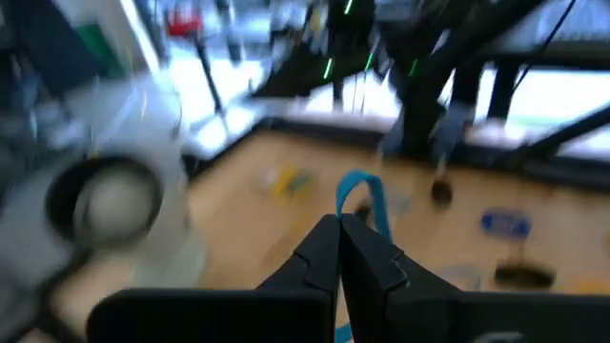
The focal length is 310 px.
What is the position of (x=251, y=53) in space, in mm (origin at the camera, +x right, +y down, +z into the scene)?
(-656, -1400, 3568)

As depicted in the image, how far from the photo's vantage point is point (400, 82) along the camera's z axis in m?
0.470

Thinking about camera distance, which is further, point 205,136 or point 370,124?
point 205,136

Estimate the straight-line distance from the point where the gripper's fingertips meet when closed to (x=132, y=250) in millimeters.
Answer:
277

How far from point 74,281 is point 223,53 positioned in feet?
12.004

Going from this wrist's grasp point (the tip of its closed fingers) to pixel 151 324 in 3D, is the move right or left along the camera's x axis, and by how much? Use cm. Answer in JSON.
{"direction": "left", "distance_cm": 2.9}

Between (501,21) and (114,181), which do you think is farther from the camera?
(501,21)

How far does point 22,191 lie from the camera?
2.386m

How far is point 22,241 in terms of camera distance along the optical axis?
1.869 metres

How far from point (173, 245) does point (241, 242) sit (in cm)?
9.8

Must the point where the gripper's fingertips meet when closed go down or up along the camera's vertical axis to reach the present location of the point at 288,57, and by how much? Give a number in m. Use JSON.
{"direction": "up", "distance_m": 0.164}

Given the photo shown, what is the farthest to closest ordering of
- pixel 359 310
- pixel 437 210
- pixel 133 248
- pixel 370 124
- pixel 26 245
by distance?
pixel 26 245 > pixel 370 124 > pixel 437 210 > pixel 133 248 > pixel 359 310

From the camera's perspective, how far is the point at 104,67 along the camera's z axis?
373.0cm

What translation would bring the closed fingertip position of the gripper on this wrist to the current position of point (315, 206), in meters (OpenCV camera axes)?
(0.003, 0.032, 0.387)

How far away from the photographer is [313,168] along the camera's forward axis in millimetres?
585

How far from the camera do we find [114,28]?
3.656 meters

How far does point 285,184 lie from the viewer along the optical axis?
541mm

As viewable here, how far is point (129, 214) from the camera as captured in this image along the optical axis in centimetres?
32.0

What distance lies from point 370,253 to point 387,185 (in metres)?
0.455

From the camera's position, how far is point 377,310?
6.4 cm

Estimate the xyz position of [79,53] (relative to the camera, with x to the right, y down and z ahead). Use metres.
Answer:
(-2.498, -1.322, 3.341)

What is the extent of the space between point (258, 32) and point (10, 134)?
98.50 inches

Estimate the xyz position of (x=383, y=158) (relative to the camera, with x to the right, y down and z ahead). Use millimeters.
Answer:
(141, -29, 573)

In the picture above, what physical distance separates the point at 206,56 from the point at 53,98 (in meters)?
1.723

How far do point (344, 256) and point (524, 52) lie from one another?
0.888 meters

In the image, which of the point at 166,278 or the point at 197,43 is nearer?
the point at 166,278

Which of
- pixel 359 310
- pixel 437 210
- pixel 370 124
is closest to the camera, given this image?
pixel 359 310
